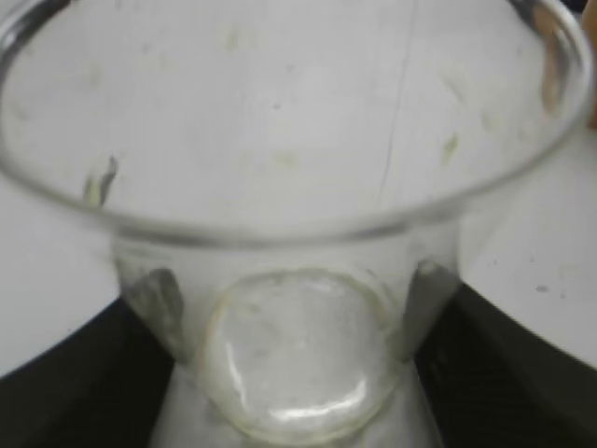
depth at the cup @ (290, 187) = 0.187 m
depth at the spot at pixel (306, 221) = 0.170 m
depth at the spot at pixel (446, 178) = 0.181 m
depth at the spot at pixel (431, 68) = 0.242 m
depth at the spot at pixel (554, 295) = 0.129 m
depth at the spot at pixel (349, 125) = 0.214 m
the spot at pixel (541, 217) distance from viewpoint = 0.148 m
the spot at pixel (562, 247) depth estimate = 0.140 m
